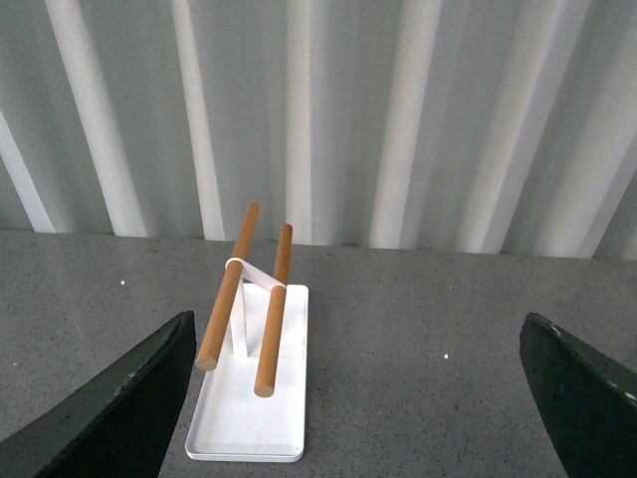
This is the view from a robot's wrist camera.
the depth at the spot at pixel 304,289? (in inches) The spot at pixel 304,289 sits about 22.5 inches away.
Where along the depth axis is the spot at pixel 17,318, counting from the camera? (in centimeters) It's about 50.4 centimeters away.
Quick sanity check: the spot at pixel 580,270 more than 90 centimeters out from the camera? no
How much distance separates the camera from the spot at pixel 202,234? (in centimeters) It's about 71.5 centimeters away.
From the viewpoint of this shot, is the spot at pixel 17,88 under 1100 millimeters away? yes
